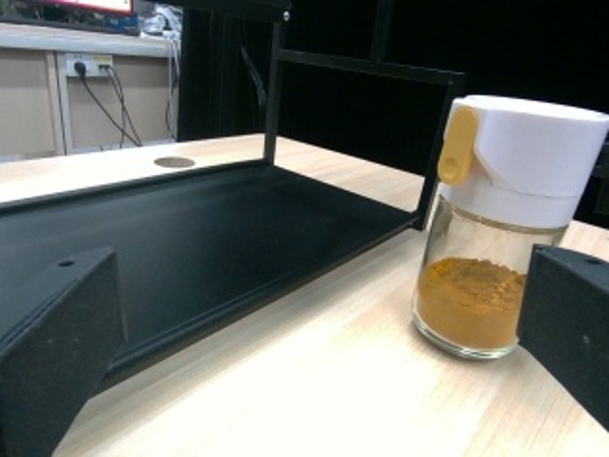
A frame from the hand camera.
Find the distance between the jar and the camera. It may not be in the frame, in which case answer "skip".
19 centimetres
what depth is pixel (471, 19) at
107 centimetres
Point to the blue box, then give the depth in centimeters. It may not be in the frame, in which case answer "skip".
skip
